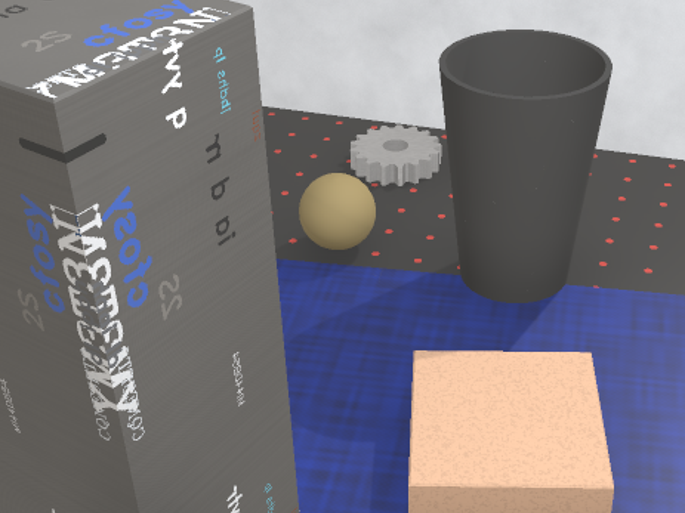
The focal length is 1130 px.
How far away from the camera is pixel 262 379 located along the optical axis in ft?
1.179

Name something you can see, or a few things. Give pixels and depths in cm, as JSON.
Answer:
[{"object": "cup", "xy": [520, 154], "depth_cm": 49.2}, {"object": "box", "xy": [508, 445], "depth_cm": 42.2}, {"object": "ball", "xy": [338, 212], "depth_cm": 56.8}]

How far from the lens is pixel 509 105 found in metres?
0.478

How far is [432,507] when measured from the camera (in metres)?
0.413

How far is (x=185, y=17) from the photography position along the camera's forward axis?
0.972ft

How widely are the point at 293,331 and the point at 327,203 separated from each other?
73mm

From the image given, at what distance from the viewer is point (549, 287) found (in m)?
0.545

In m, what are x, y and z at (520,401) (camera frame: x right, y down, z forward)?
(0.071, 0.058, 0.444)

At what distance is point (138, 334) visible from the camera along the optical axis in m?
0.303

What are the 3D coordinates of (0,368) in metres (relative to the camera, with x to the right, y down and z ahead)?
(-0.099, 0.033, 0.334)

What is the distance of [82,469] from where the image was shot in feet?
1.098

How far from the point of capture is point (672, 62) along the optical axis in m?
0.908
